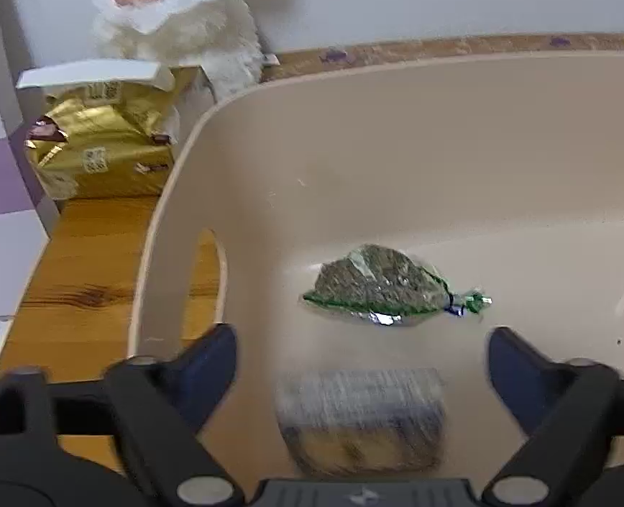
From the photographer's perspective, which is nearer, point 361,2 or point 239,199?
point 239,199

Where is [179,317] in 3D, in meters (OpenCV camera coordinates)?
(-0.046, 0.023, 0.184)

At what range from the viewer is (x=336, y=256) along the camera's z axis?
30.8 centimetres

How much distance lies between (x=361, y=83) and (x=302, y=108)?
0.103 ft

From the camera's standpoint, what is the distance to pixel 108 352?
0.977ft

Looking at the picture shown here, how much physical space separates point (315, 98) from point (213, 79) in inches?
8.28

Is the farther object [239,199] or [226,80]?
[226,80]

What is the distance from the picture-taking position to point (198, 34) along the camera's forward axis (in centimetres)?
40.8

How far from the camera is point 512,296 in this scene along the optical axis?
28.0 centimetres

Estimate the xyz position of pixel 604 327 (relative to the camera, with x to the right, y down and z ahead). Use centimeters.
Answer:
(15.4, 4.2, 25.5)

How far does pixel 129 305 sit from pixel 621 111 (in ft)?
1.025

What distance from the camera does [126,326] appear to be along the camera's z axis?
0.311 metres

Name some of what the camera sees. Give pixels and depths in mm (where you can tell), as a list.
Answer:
- green bag (392, 290): 272 mm
- wood table (90, 282): 342 mm
- blurred packet (363, 419)

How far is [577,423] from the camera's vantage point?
0.075m

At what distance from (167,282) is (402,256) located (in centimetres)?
15.0

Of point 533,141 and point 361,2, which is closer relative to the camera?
point 533,141

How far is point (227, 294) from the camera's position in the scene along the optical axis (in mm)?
240

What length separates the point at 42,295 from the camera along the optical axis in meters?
0.339
